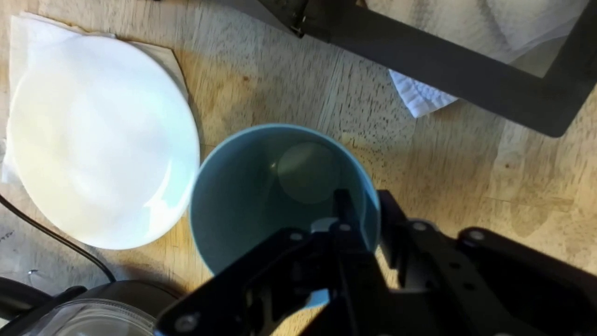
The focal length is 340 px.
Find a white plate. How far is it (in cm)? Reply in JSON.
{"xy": [104, 139], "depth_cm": 30.2}
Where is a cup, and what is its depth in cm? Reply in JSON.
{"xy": [272, 173], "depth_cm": 26.5}
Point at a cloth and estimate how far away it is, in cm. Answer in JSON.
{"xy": [498, 27], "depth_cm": 23.4}
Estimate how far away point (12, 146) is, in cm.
31.2
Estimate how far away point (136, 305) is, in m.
0.271
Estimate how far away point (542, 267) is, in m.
0.103
